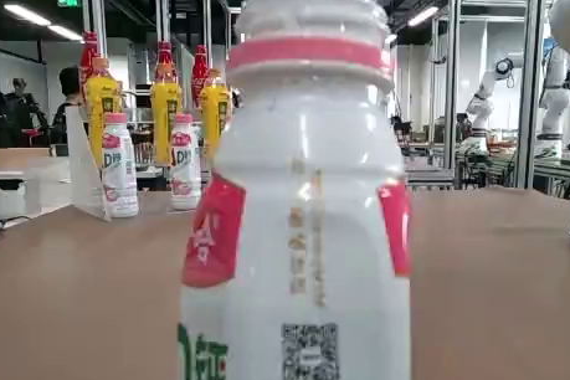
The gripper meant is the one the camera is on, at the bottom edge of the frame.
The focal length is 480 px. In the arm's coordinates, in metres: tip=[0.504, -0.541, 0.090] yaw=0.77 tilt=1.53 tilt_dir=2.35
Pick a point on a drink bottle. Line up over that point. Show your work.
Drink bottle: at (294, 319)
Going straight down, the gripper lands: below the image
Offset right in the image: about 0.002 m
Offset up in the image: about -0.052 m (measured in the arm's xy plane; from this camera angle, the point appears above the landing spot)
Image right, in the arm's axes = (cos(yaw), sin(yaw)) = (cos(0.77), sin(0.77)) = (0.718, 0.696)
Image up, in the arm's axes = (-sin(yaw), cos(yaw)) = (-0.696, 0.718)
Move = offset right * image right + offset up * image up = 0.002 * (0.718, 0.696) + (-0.052) * (-0.696, 0.718) = (0.038, -0.036) m
Goal = tip + move = (0.504, -0.541) + (0.038, -0.036) = (0.542, -0.577) m
Length of the move = sqrt(0.038^2 + (-0.036)^2) = 0.052 m
Lined up to begin with (within 0.02 m)? 0.052 >= 0.02, so no
